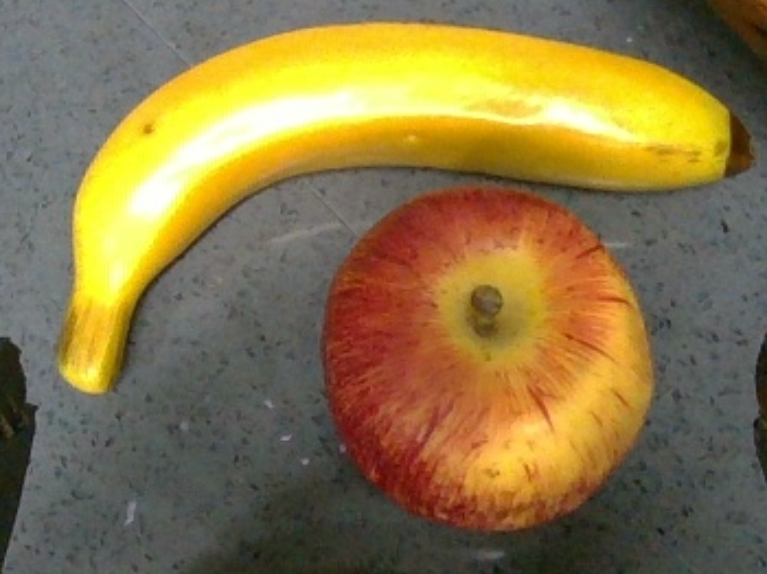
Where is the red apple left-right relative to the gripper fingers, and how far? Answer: 2.9 cm to the right
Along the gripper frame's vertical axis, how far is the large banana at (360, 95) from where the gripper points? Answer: 3.2 cm down
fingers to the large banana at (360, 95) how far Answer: 14.0 cm
